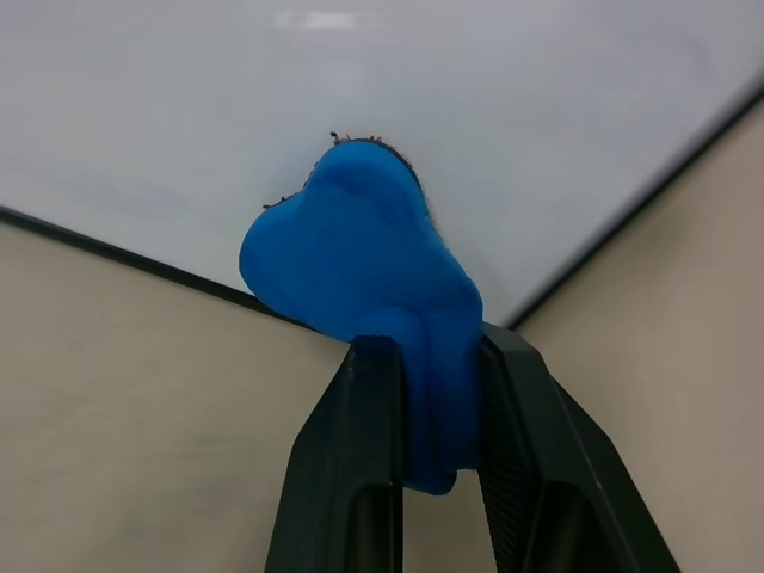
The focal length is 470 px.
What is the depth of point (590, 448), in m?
0.06
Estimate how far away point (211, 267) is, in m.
0.12
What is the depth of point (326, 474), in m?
0.06
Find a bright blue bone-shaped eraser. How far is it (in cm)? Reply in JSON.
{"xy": [349, 257], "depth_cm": 9.0}
